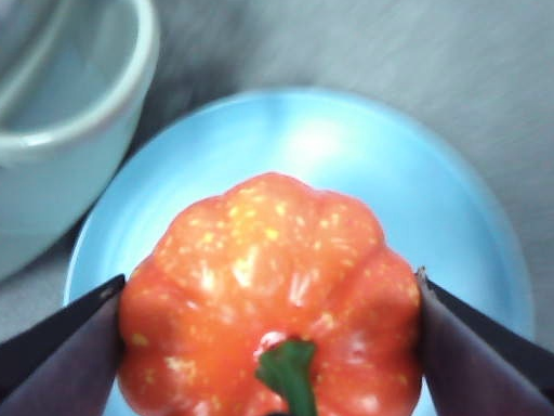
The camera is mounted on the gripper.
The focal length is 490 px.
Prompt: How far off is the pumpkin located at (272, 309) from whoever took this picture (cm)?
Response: 10.3

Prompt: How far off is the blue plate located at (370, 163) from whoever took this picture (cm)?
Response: 25.2

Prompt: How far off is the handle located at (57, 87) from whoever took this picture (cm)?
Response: 15.1

